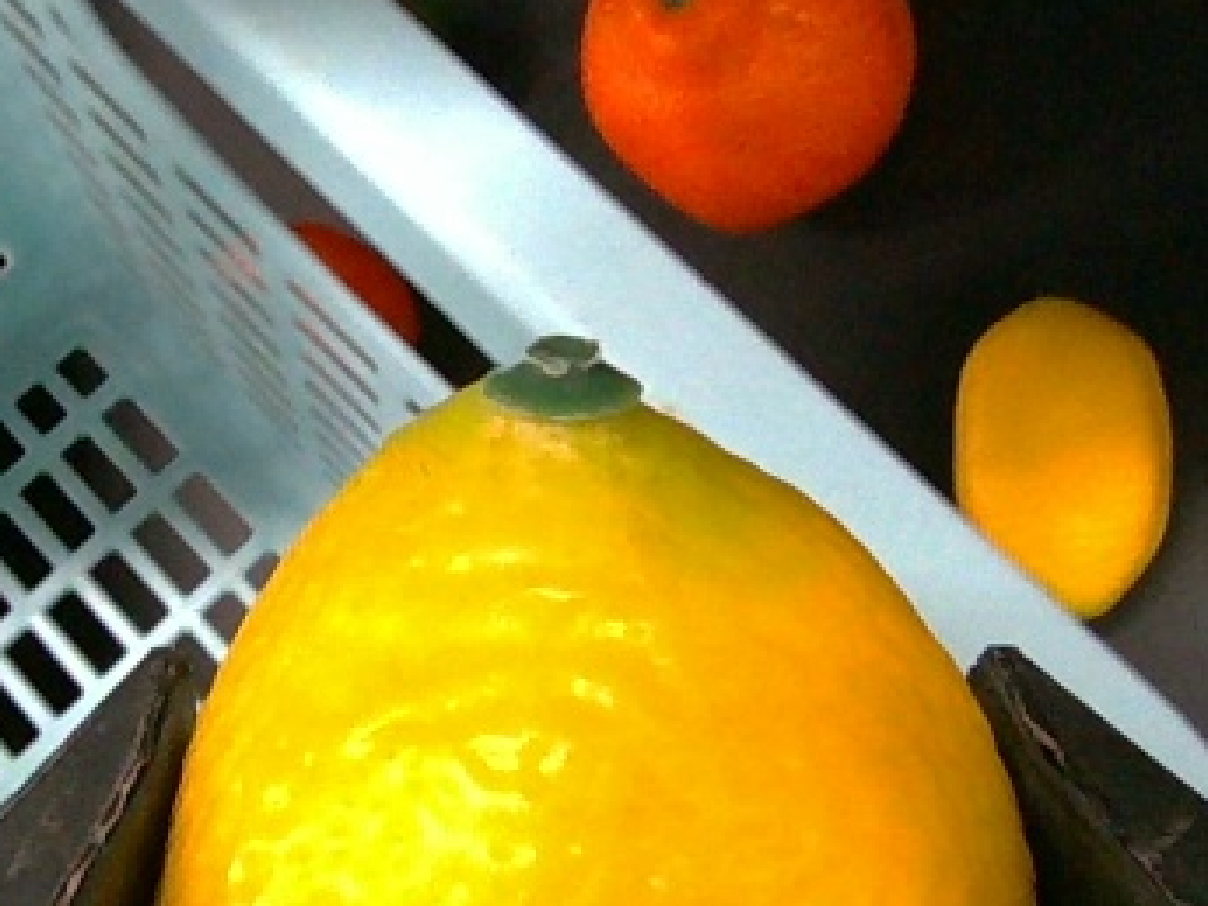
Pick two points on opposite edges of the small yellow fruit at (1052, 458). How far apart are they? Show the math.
Real span ≈ 5.1 cm
Edge pixels: (954, 458), (1174, 458)
Apparent span = 1174 - 954 = 220 px
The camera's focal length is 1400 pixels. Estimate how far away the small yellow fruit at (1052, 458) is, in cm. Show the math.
Depth = focal length · real span / apparent span = 1400 · 5.1 / 220 = 32.5 cm
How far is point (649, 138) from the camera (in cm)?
38.9
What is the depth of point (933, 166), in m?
0.416
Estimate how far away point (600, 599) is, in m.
0.076
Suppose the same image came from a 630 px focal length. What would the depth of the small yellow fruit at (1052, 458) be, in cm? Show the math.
Depth = focal length · real span / apparent span = 630 · 5.1 / 220 = 14.6 cm
